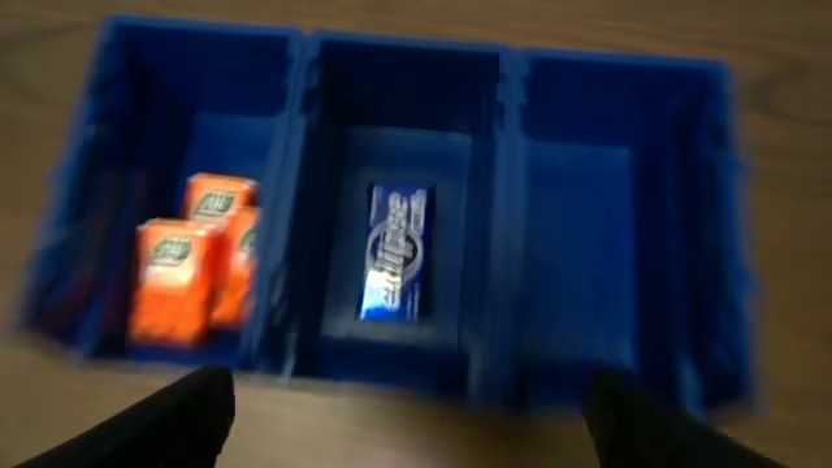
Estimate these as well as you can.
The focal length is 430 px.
How much do I need to move up or down, in my own frame, to center the gripper on the tray at pixel x=501, y=195? Reply in plain English.
Should be 0.2 cm up.
Tell me whether the tray at pixel x=501, y=195 is left or right of the end effector. Reply in plain English.
I'm going with right.
Given the gripper's current pointing direction, how far ahead of the fingertips is the tray at pixel x=501, y=195? Reply in plain English.
Looks like 10.0 cm.
